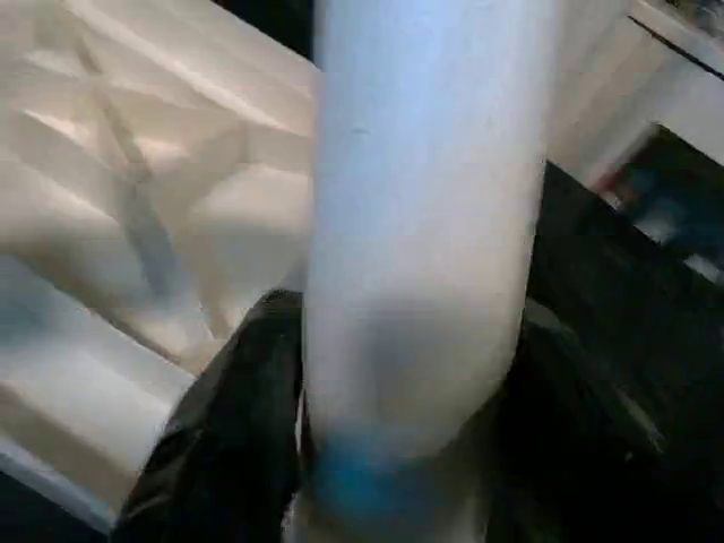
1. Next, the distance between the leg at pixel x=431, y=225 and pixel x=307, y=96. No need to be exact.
37 cm.
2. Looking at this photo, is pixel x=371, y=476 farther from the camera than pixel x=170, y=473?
Yes.
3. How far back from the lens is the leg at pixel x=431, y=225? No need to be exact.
6 cm.
